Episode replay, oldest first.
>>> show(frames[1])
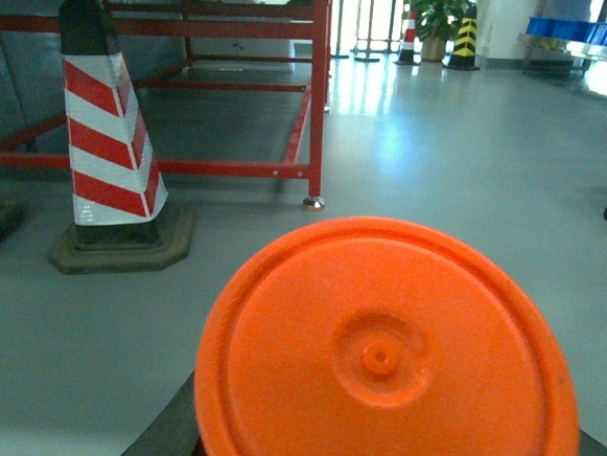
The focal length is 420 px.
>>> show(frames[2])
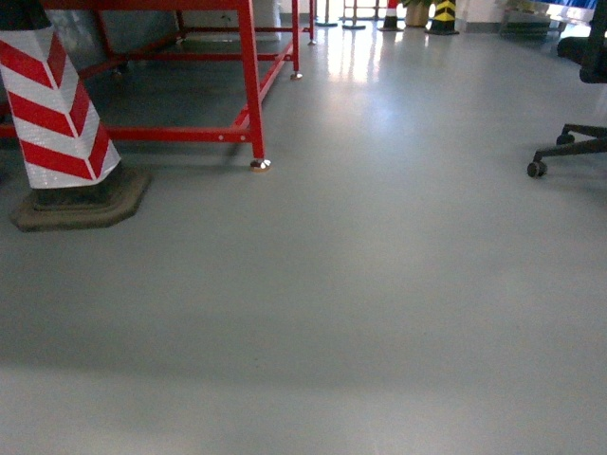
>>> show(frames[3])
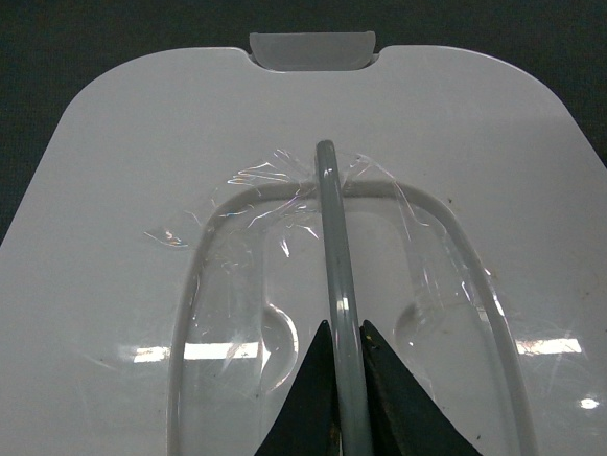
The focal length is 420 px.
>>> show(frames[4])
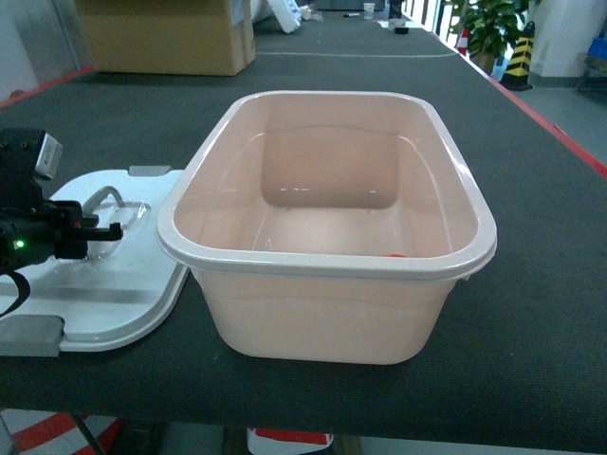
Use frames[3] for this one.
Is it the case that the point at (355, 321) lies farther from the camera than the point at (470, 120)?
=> No.
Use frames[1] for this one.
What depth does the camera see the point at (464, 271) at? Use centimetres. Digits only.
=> 6.4
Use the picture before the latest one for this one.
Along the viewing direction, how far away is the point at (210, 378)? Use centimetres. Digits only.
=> 11.5
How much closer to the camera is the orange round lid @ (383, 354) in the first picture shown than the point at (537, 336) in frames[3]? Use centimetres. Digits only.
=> 5.6
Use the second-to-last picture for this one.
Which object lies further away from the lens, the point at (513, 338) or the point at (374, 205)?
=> point at (374, 205)
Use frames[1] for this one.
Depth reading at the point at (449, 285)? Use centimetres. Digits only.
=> 6.4
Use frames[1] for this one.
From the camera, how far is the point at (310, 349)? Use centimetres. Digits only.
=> 6.4
